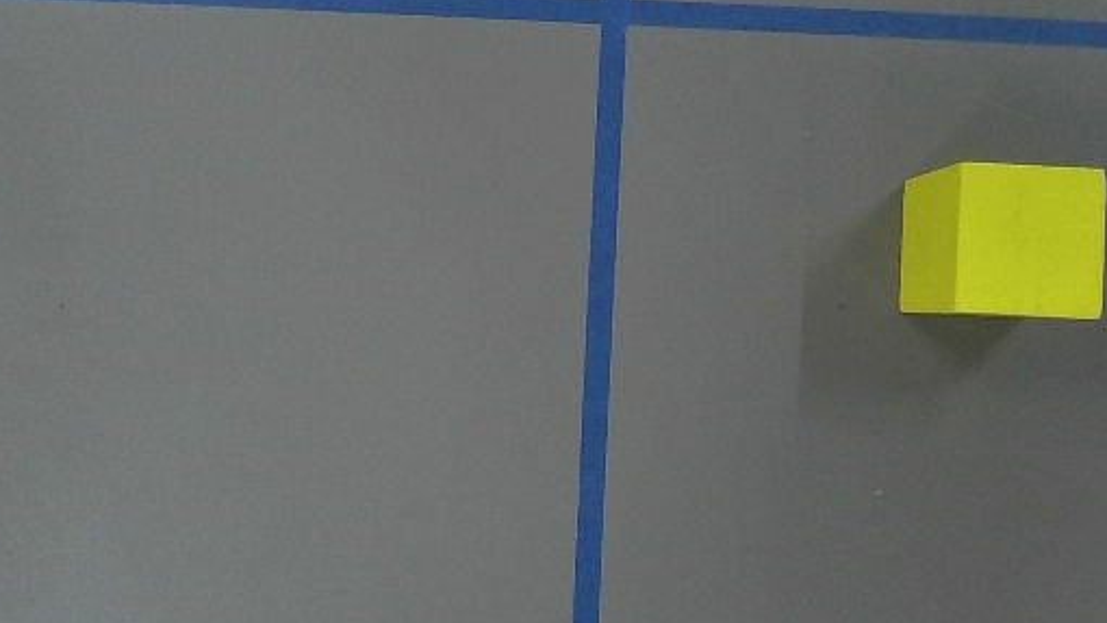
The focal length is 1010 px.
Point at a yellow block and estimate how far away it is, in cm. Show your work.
Location: (1003, 237)
Edges: (1001, 318), (1005, 164)
Apparent size = sqrt((1005 - 1001)^2 + (318 - 164)^2) = 154 px
Real size ≈ 5.1 cm
Distance from the camera = focal length * real size / apparent size = 1010 * 5.1 / 154 = 33.4 cm
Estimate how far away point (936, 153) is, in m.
0.384
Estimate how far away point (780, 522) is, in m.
0.385
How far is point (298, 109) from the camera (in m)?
0.385
